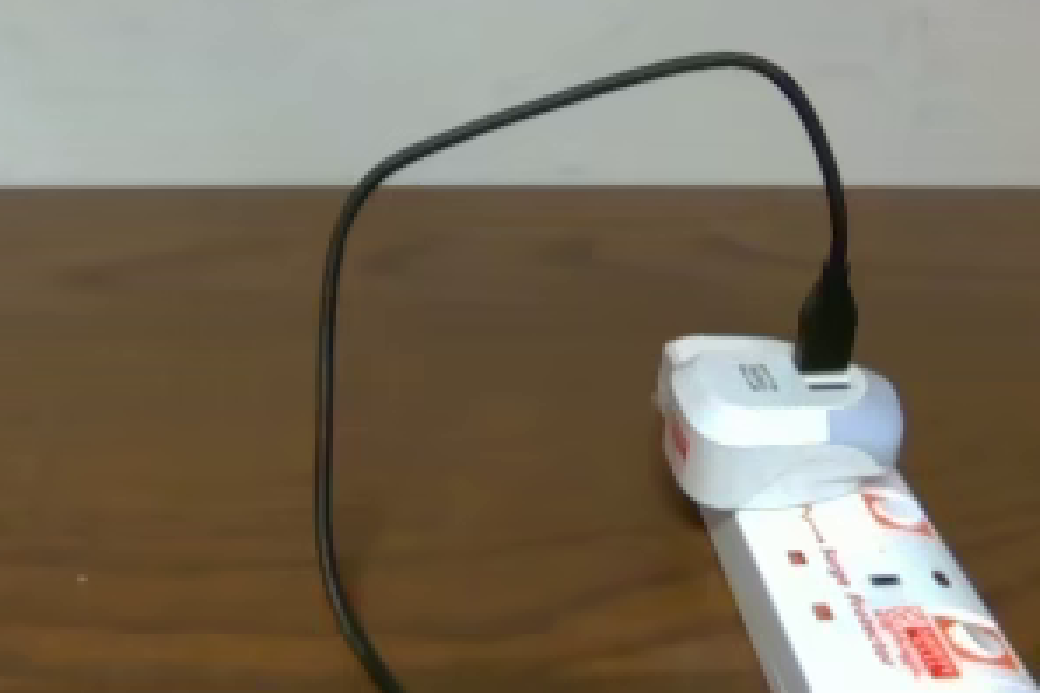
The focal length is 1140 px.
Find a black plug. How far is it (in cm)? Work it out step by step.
Pixel: (824, 313)
Endpoints: (826, 267), (826, 372)
Apparent span = 372 - 267 = 105 px
Actual span: about 3.3 cm
Depth = focal length * actual span / apparent span = 1140 * 3.3 / 105 = 35.8 cm
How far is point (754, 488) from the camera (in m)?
0.342
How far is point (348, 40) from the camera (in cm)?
56.9
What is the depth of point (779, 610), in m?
0.309
